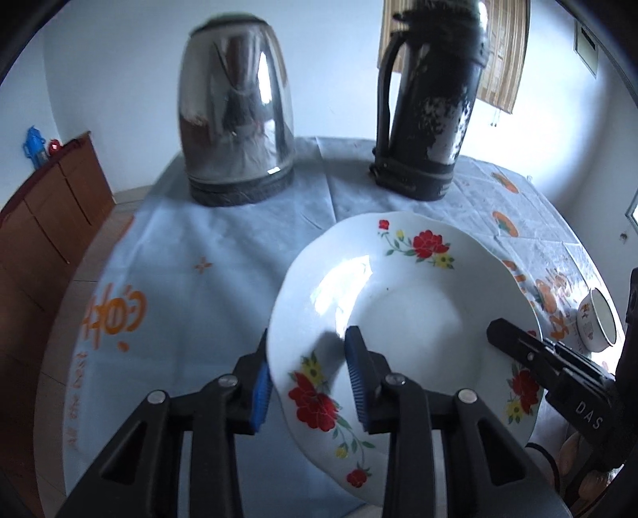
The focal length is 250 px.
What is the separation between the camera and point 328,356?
0.381 ft

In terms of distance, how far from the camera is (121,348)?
168 mm

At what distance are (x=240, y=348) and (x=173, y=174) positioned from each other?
1.120ft

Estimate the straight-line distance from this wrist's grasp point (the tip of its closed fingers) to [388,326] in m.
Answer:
0.05

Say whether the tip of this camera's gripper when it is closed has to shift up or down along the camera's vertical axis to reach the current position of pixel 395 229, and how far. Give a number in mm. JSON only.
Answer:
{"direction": "up", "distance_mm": 64}

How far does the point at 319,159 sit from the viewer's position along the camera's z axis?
15.01 inches

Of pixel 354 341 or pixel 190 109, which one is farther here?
pixel 190 109

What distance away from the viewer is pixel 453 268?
15.6cm

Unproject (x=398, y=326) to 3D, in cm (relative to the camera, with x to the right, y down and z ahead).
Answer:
(5.4, 3.4, 14.4)

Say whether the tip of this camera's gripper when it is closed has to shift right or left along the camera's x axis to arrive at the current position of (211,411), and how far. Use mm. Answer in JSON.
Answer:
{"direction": "left", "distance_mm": 30}

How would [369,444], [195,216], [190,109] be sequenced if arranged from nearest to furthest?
[369,444] → [190,109] → [195,216]

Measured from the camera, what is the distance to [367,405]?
69mm

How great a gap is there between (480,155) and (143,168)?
2741mm

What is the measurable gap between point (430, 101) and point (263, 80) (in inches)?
7.84

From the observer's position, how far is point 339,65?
3.479 ft

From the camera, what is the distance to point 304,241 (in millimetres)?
258

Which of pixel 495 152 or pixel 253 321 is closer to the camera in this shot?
pixel 253 321

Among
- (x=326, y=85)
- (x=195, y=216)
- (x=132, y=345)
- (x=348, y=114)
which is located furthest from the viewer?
(x=348, y=114)

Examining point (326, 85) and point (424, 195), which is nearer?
point (424, 195)

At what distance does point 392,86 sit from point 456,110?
1421mm

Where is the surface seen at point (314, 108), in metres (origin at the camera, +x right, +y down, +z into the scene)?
(0.016, -1.040, 1.289)

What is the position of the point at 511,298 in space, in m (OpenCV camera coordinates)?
(0.145, 0.019, 0.133)

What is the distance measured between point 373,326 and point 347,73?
1.58 metres

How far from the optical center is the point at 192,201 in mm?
300

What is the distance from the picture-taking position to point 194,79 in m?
0.18

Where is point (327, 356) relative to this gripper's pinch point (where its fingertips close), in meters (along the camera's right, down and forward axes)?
(0.008, 0.007, -0.015)

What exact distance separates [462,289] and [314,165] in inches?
11.88
